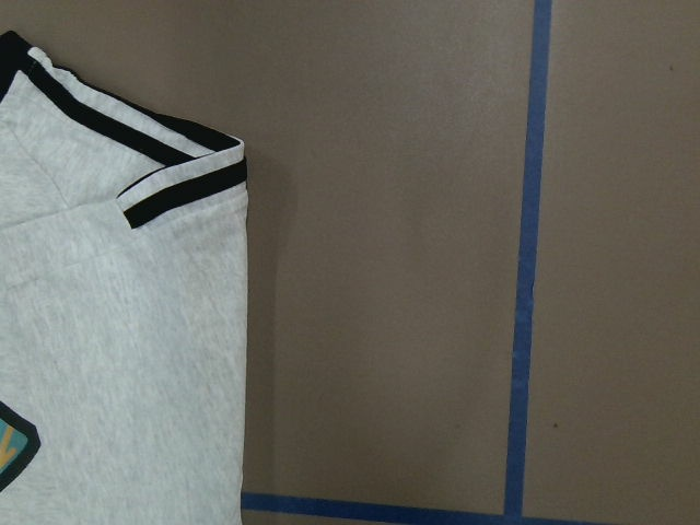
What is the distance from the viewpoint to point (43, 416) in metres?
0.297

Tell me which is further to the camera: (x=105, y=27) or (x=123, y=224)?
(x=105, y=27)

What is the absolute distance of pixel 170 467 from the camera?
0.938 ft

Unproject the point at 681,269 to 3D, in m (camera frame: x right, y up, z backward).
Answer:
(0.187, -0.005, -0.285)

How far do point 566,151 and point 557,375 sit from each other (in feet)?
0.422

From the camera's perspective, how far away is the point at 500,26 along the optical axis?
0.298 meters

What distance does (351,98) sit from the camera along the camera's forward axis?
0.301 metres

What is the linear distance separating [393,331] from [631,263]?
0.141 m

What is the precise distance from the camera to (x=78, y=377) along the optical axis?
297mm

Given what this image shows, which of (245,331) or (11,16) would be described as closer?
(245,331)

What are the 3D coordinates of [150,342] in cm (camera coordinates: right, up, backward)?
(-11.5, -4.7, -29.0)

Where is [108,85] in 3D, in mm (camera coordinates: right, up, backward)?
(-149, 107, -309)

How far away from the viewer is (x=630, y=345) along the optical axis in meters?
0.285

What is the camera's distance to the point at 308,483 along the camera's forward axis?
29.0 cm

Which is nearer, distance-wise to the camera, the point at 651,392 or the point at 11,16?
the point at 651,392

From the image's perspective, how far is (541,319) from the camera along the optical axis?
288 mm

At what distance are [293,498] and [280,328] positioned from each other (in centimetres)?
9.7

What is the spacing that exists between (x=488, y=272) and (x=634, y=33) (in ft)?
0.539

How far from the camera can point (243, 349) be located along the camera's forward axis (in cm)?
28.5

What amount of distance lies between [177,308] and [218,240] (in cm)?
4.4

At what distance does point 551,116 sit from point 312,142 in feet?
0.461
